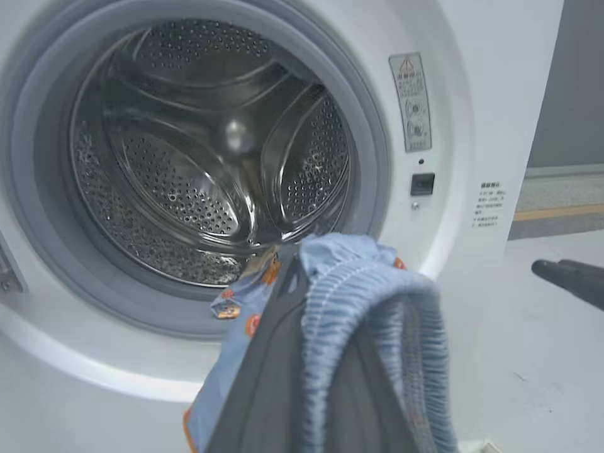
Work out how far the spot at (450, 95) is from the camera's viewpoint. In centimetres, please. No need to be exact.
Depth: 27 centimetres.

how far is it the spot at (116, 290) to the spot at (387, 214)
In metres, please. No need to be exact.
About 0.31 metres.

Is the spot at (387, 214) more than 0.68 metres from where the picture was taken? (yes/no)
no

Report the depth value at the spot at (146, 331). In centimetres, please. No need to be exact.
37 centimetres.

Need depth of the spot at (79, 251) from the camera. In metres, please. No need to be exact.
I'd say 0.34 metres.

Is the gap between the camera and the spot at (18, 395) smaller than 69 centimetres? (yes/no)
yes

